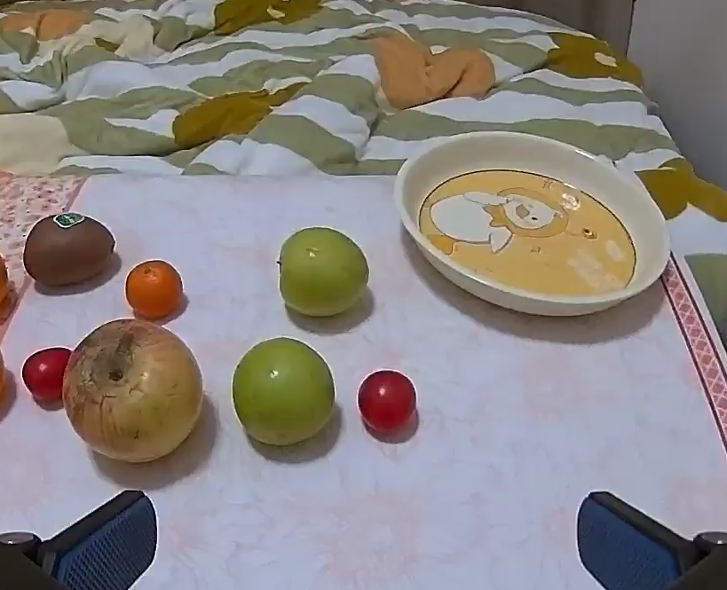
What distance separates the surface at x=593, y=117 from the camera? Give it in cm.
Its depth is about 98.1 cm.

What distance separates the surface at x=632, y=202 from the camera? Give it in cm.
Its depth is about 48.3 cm.

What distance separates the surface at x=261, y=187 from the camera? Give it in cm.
Its depth is about 50.8 cm.

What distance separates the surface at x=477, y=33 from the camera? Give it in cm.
Its depth is about 123.3 cm.

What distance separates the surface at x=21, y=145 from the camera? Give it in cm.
Its depth is about 85.0 cm.

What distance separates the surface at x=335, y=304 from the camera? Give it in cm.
Its depth is about 39.3 cm.

